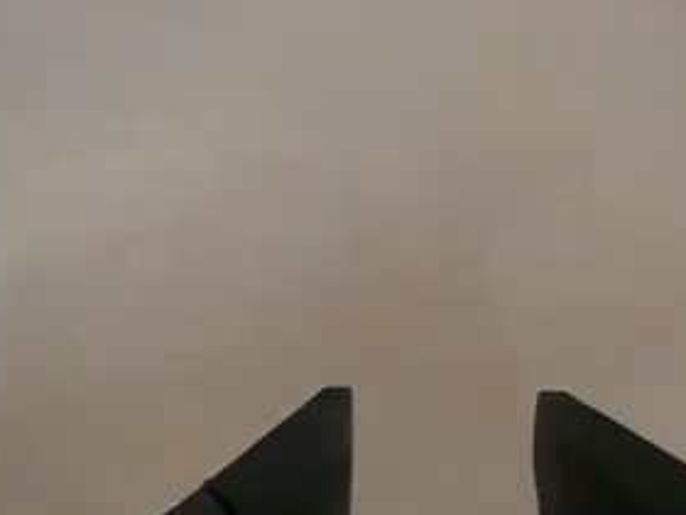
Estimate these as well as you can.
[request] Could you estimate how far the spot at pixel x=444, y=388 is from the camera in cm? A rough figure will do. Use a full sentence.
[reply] The spot at pixel x=444, y=388 is at a depth of 20cm.
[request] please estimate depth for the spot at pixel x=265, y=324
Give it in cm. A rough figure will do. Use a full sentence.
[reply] In camera coordinates, the spot at pixel x=265, y=324 has a depth of 21cm.
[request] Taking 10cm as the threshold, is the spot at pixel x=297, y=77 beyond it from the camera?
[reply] yes
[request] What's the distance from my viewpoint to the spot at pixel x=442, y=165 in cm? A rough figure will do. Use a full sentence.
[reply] The camera sees the spot at pixel x=442, y=165 at a depth of 20cm.
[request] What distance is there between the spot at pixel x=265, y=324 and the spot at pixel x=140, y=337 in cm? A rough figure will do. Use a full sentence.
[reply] A string stretched from the spot at pixel x=265, y=324 to the spot at pixel x=140, y=337 would measure 3cm.
